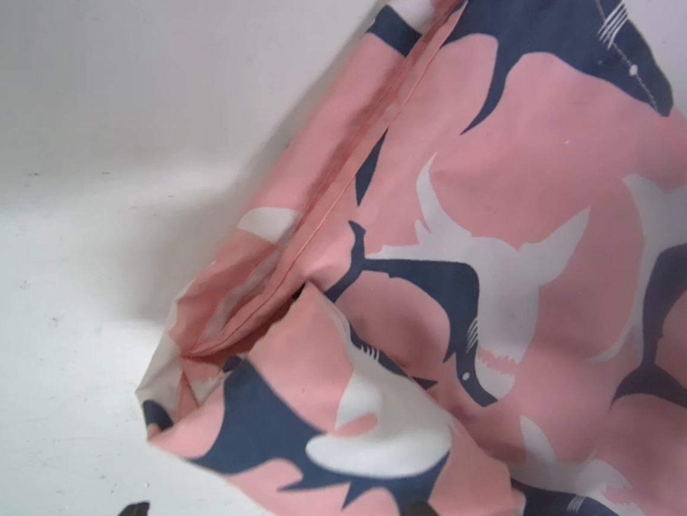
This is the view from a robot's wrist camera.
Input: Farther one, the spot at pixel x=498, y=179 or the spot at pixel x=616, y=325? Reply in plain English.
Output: Of the spot at pixel x=498, y=179 and the spot at pixel x=616, y=325, the more distant from the viewpoint is the spot at pixel x=616, y=325.
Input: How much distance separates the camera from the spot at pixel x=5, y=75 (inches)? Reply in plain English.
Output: Looking through the camera, the spot at pixel x=5, y=75 is about 5.1 inches away.
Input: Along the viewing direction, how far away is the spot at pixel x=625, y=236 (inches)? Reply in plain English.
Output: The distance between the lens and the spot at pixel x=625, y=236 is 9.1 inches.
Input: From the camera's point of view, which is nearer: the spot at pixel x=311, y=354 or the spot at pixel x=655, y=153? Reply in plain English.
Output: Measured from the camera, the closer of the spot at pixel x=311, y=354 and the spot at pixel x=655, y=153 is the spot at pixel x=311, y=354.
